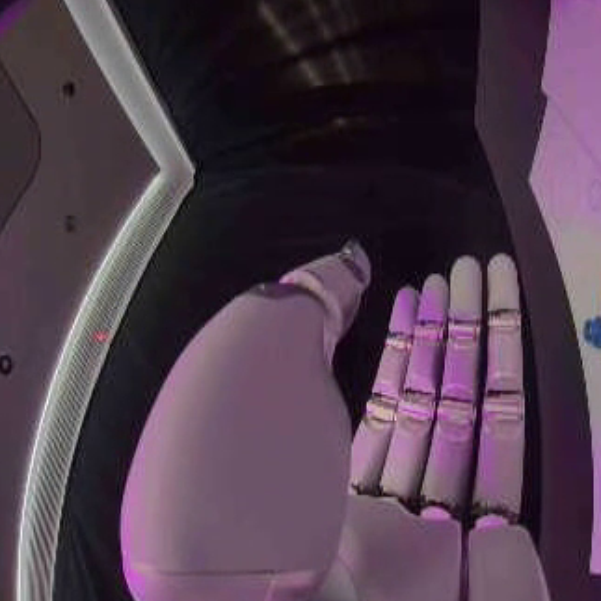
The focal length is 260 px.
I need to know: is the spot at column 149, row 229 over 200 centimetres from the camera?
No.
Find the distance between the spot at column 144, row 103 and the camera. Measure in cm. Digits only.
140.1
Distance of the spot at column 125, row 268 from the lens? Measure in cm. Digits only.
150.9
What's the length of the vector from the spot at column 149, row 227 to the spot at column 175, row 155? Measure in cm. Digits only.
45.1
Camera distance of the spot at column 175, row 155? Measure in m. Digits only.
1.628
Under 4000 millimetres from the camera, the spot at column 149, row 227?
Yes.
